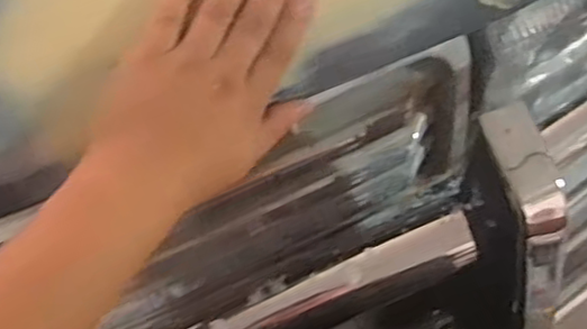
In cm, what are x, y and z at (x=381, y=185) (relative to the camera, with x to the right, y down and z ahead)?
(8.0, 1.9, 64.3)

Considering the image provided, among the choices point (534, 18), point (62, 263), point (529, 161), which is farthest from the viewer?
point (534, 18)

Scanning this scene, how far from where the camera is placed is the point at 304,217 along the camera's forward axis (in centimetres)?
62.1

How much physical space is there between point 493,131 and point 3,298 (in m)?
0.292

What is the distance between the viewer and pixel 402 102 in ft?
1.901

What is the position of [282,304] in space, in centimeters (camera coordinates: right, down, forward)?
(-0.6, 9.1, 47.4)

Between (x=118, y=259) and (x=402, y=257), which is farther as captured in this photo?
(x=402, y=257)

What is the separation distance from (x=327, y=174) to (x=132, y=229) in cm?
23.2

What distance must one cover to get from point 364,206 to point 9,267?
0.365m

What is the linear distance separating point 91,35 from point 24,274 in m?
0.135

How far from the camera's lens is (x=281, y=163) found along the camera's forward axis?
560 mm

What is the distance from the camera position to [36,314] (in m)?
0.363

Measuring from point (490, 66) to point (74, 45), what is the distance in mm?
322

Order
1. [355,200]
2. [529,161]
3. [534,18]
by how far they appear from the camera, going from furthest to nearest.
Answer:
[355,200]
[534,18]
[529,161]

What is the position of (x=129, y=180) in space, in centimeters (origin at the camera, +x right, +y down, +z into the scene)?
(-8.6, 0.8, 38.6)

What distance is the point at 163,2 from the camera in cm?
40.5

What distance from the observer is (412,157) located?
63.1 centimetres

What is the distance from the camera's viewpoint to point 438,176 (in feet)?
2.241

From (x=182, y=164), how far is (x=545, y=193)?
8.88 inches

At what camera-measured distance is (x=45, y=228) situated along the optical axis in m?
0.369

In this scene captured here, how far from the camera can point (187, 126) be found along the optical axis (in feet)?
1.294

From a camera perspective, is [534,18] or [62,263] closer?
[62,263]

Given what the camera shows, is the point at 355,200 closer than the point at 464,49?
No
